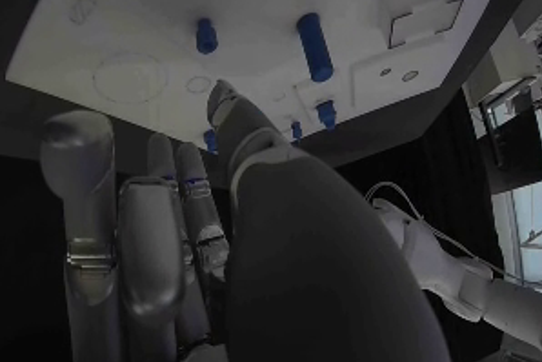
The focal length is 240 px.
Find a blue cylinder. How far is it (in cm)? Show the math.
Position in the image: (311, 35)
Edges: (306, 16), (324, 80)
Size in pixels = √((324 − 306)² + (80 − 16)²) = 66 px
Physical size ≈ 3.9 cm
Distance = focal length × physical size / size in pixels = 240 × 3.9 / 66 = 14.2 cm
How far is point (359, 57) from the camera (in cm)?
22.5
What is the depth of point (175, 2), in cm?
11.4
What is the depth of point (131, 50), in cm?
14.8
